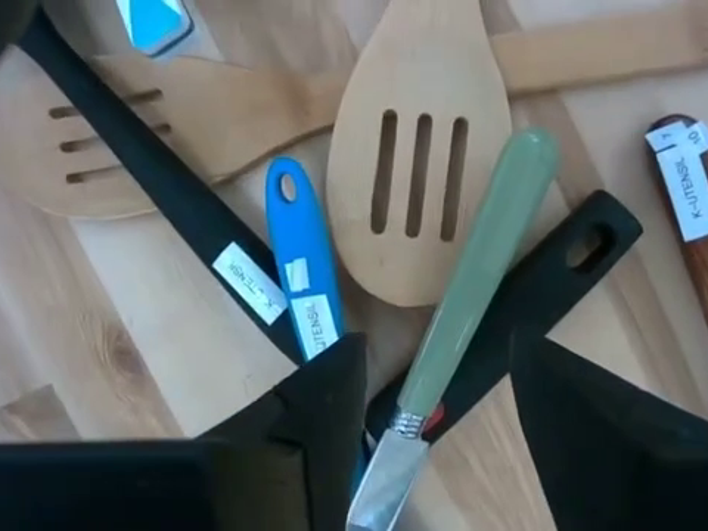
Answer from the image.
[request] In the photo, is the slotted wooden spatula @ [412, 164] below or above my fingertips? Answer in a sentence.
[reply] In the photo, the slotted wooden spatula @ [412, 164] is above the fingertips.
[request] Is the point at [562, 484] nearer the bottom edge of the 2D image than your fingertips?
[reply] Yes.
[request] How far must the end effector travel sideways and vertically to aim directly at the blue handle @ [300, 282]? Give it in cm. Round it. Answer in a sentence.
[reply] Getting the TCP in line with the blue handle @ [300, 282] takes 4 cm left and 0 cm up.
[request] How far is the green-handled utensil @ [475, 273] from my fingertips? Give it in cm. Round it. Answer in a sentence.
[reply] The green-handled utensil @ [475, 273] lies roughly 5 cm from the fingertips.
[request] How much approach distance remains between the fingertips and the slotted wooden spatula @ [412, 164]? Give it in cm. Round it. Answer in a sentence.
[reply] In the pointing direction, the distance still to close between the jaws and the slotted wooden spatula @ [412, 164] is 7 cm.
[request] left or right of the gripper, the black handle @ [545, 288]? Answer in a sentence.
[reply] Horizontally, the black handle @ [545, 288] is offset from the gripper to the right.
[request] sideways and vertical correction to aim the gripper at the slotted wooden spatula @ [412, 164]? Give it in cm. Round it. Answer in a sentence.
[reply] To aim the arm at the slotted wooden spatula @ [412, 164], jog it 1 cm left and 3 cm up.
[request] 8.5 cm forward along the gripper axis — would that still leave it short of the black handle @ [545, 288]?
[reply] no
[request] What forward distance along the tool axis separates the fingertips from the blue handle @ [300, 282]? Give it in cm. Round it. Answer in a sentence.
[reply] Along the tool axis, the blue handle @ [300, 282] sits beyond the tool tip by 4 cm.
